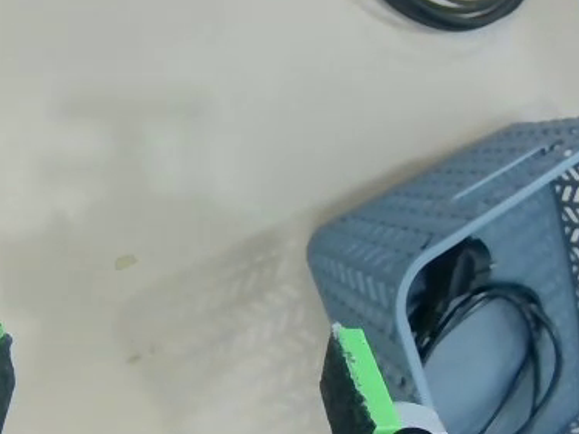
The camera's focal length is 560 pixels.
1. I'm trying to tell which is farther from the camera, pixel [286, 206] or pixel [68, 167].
Pixel [286, 206].
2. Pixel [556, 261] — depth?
~41.4 cm.
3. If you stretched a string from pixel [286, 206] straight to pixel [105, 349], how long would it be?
~13.7 cm.
